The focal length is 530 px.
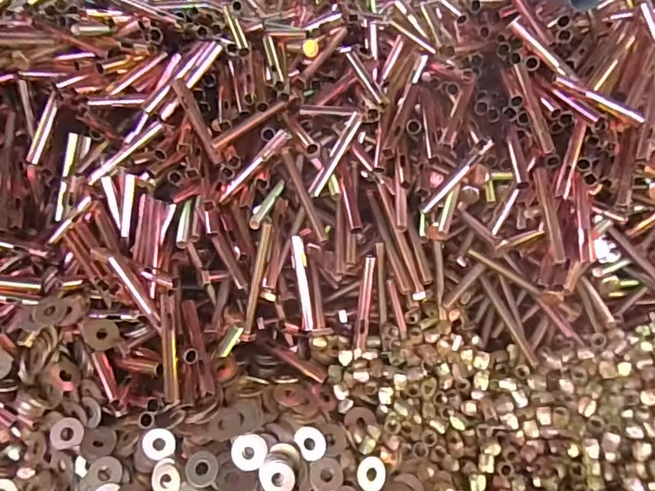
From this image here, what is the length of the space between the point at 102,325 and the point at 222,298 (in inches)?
3.88

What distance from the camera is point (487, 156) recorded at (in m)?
0.454

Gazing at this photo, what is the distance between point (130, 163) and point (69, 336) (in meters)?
0.157

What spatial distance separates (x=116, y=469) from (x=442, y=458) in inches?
10.14

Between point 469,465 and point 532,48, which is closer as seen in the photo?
point 469,465

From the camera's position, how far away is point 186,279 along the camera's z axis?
0.480 meters

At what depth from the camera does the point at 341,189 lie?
458 mm

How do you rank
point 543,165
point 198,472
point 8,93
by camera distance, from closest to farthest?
point 198,472
point 543,165
point 8,93

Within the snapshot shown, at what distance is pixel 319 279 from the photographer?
0.475 meters

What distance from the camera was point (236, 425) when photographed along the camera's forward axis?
40.4 cm

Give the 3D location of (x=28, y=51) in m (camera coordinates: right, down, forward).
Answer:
(-0.264, -0.171, 0.465)

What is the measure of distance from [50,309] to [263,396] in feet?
0.618

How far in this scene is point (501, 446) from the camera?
41.6 centimetres

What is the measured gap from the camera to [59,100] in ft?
1.570

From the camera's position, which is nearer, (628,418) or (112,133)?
(628,418)

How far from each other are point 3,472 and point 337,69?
0.478m

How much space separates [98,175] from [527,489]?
440mm

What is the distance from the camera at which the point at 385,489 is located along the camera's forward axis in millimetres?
405

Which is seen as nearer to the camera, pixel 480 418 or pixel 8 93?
pixel 480 418

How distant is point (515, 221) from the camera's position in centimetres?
47.9

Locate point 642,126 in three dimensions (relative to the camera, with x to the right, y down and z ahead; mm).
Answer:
(270, -102, 452)

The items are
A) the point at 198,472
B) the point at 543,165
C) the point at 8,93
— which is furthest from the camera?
the point at 8,93

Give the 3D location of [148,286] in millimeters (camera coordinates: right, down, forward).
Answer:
(-149, 34, 438)
